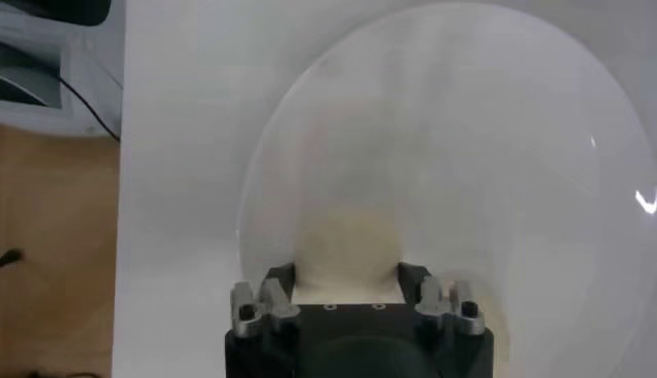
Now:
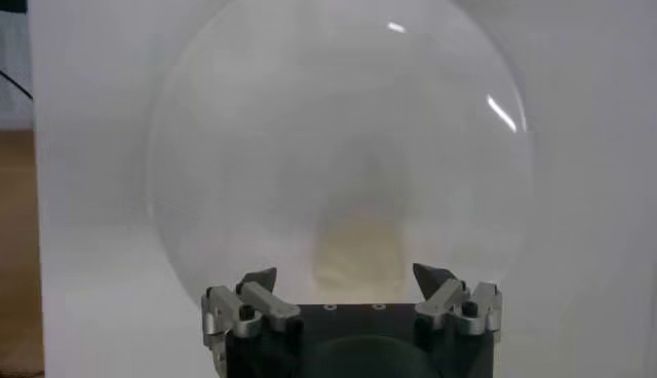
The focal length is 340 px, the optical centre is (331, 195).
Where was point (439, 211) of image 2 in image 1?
[547, 272]
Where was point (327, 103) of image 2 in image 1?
[433, 147]
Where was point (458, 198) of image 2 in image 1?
[569, 259]
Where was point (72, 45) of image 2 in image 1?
[165, 77]
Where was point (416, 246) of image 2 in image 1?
[518, 310]
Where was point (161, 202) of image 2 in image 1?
[249, 254]
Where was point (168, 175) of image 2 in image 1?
[259, 224]
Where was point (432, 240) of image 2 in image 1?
[537, 305]
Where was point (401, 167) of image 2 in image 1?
[509, 222]
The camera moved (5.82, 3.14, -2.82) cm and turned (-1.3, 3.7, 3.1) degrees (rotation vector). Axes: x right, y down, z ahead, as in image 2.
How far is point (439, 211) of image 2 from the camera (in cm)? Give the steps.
Same point in image 1: (547, 272)
Lens distortion: small
With the camera's turn undone = (547, 272) rotated by (1.3, -3.7, -3.1) degrees = (520, 250)
Shift in x = 520 - 439 = 81 px
Pixels from centre = 520 - 331 = 189 px
Depth = (focal length * move right - pixels from centre * move ahead) / shift = (340 * 5.82 - 189 * (-2.82)) / 81 = (1978.8 - (-532.98)) / 81 = 2511.78 / 81 = 31.0 cm
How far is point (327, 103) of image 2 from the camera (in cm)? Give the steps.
Same point in image 1: (433, 147)
Lens distortion: small
With the camera's turn undone = (433, 147) rotated by (1.3, -3.7, -3.1) degrees = (407, 135)
Shift in x = 407 - 327 = 80 px
Pixels from centre = 407 - 331 = 76 px
Depth = (focal length * move right - pixels from centre * move ahead) / shift = (340 * 5.82 - 76 * (-2.82)) / 80 = (1978.8 - (-214.32)) / 80 = 2193.12 / 80 = 27.4 cm
